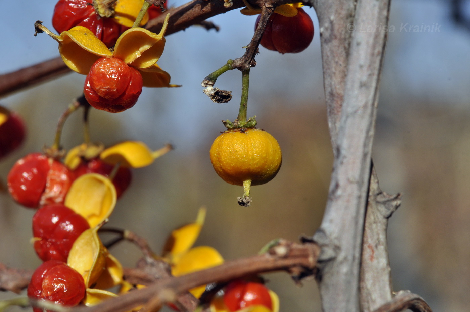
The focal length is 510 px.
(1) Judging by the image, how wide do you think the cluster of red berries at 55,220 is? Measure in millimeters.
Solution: 11
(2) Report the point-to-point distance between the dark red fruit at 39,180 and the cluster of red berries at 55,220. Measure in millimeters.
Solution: 10
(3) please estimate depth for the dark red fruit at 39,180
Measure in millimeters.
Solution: 67
